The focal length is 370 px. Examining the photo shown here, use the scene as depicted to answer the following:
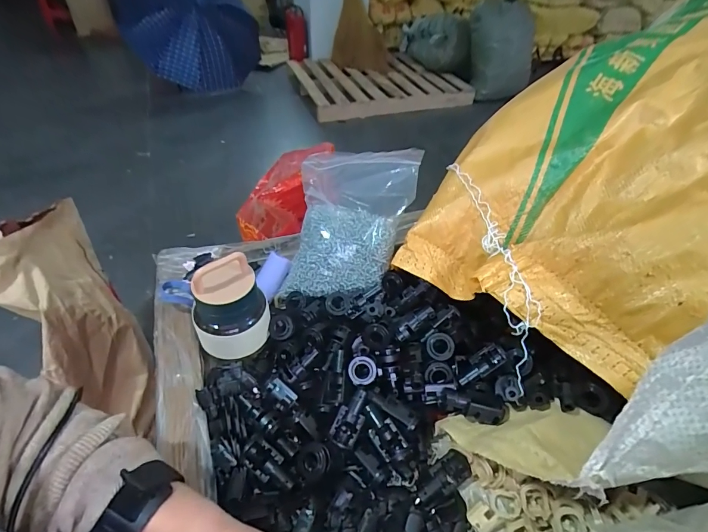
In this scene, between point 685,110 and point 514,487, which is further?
point 685,110

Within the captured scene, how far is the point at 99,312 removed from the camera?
76.5cm

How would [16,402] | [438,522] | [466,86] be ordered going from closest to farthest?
[16,402], [438,522], [466,86]

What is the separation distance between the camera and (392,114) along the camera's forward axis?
2.658 metres

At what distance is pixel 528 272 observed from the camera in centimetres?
37.8

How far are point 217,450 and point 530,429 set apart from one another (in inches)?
11.04

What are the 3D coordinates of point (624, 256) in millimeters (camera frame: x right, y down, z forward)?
(244, -9, 337)

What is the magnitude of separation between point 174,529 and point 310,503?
0.388 feet

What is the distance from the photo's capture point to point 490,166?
1.429ft

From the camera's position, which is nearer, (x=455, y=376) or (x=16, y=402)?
(x=16, y=402)

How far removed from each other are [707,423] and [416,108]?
8.718 ft

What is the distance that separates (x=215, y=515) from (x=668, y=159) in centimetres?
49.9

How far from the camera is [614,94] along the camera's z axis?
42.4 cm

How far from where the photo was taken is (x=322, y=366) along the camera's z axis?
1.285 ft

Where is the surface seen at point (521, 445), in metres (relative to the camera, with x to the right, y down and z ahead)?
(0.139, 0.149, 0.312)

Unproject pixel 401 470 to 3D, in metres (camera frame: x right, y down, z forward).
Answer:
(0.043, 0.184, 0.337)

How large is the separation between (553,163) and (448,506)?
359 millimetres

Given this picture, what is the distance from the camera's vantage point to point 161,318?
1.481ft

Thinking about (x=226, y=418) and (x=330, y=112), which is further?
(x=330, y=112)

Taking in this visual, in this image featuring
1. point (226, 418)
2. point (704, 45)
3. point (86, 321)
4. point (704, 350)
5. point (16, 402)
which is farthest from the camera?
point (86, 321)

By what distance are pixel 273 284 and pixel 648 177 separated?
1.389ft

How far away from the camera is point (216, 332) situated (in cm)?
37.9

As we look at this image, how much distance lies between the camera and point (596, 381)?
357mm
